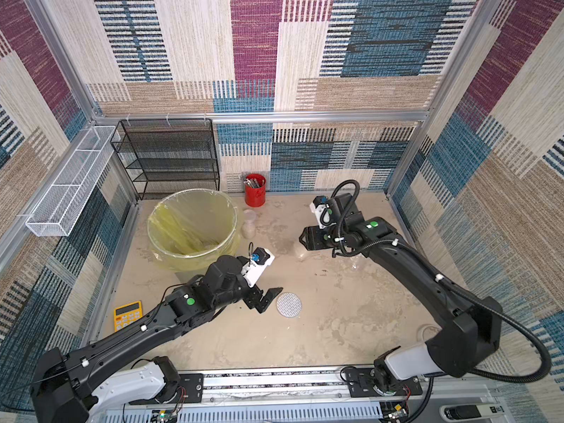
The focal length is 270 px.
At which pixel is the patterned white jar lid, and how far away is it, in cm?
(288, 304), 89.3 cm
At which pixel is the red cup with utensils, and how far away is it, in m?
(255, 184), 1.058 m
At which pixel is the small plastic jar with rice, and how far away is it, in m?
(249, 228), 1.041 m
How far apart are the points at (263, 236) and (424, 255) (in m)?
0.629
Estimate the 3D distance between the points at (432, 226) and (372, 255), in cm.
60.6
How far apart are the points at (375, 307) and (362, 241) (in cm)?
45.7
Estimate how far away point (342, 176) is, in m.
1.216
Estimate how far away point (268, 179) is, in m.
1.217
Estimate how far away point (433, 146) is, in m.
0.975
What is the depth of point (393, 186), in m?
1.222
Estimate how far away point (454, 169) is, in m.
0.870
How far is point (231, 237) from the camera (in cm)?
74.7
